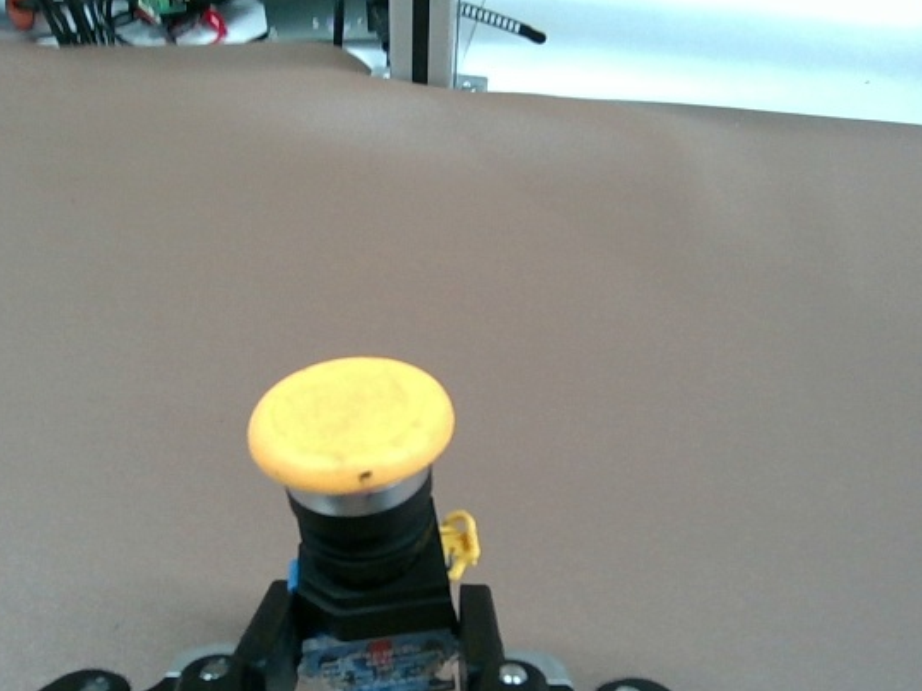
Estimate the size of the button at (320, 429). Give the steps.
Physical span ≈ 3.9 cm
Edge pixels: (246, 440), (454, 410)
Span in the image = √((454 - 246)² + (440 - 410)²) = 210 px
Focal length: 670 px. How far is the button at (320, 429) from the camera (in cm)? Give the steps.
Distance from the camera = focal length × physical span / span in the image = 670 × 3.9 / 210 = 12.4 cm
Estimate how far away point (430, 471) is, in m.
0.130
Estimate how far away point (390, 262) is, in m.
0.327
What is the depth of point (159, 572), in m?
0.221
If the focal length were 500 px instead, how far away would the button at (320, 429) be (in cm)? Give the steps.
Distance from the camera = focal length × physical span / span in the image = 500 × 3.9 / 210 = 9.3 cm
